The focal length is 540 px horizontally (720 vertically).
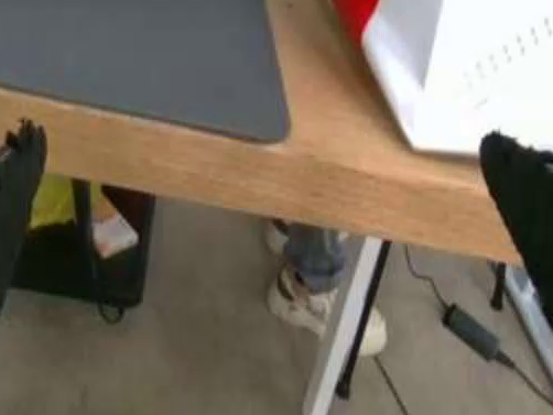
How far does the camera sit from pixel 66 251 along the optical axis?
1235mm

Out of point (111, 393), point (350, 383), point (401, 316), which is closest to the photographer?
point (111, 393)

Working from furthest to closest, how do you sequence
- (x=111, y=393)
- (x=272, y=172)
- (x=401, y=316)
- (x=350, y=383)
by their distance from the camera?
(x=401, y=316) → (x=350, y=383) → (x=111, y=393) → (x=272, y=172)

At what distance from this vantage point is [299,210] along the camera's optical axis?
20.4 cm

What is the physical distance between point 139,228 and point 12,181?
1246 millimetres

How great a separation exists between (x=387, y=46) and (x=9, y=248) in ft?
0.548

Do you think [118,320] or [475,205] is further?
[118,320]

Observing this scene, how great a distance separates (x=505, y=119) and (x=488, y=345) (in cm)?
134.3

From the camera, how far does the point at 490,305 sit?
1.620 m

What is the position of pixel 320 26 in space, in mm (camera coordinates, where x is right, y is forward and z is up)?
(25, 310, 80)

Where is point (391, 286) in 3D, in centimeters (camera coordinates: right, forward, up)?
(31.5, 155.2, -16.2)

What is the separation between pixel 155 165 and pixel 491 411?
52.19 inches

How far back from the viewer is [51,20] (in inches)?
9.07

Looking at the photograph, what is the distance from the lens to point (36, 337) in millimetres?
1095

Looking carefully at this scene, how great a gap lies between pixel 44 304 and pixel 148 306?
0.756 feet

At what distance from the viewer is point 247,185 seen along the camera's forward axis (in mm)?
198

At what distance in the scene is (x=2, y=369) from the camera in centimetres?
102.3

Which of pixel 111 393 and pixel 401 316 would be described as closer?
pixel 111 393

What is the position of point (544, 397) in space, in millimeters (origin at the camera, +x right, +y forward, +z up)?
(661, 1430, -352)

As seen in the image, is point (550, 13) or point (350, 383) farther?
point (350, 383)

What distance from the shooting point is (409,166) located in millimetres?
207

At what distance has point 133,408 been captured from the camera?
1.055 metres

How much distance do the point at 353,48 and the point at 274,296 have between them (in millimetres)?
1071
